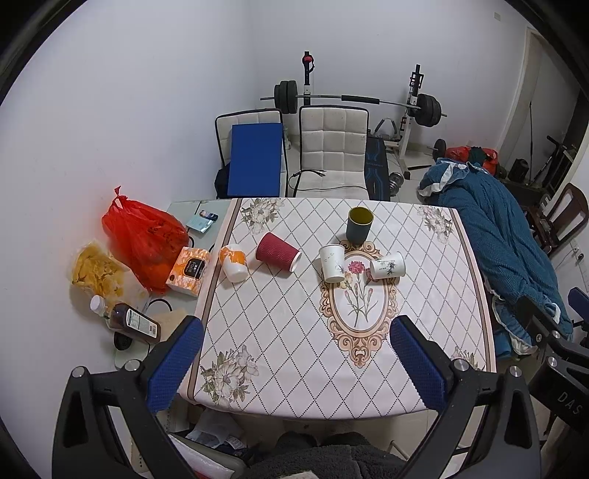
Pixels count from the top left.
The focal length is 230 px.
<question>What depth does the camera see point (250, 161) at? Give it in millimetres.</question>
<answer>1136 mm</answer>
<question>Point (211, 82) — depth? Give it in millimetres.</question>
<answer>928 mm</answer>
<question>Estimate depth: point (448, 228). Give it in millimetres.</question>
<answer>668 mm</answer>
<question>farther from camera: point (228, 200) than point (457, 172)?</question>
<answer>nope</answer>
<question>Where along the depth axis is point (154, 134), counting from the camera? Give it in millimetres.</question>
<answer>640 mm</answer>
<question>Tell me the distance from the viewpoint to point (364, 231). Give it in millimetres.</question>
<answer>608 mm</answer>
<question>Measure the straight-line distance from point (250, 161) to point (154, 134). Give it in millimetres.</question>
<answer>574 mm</answer>
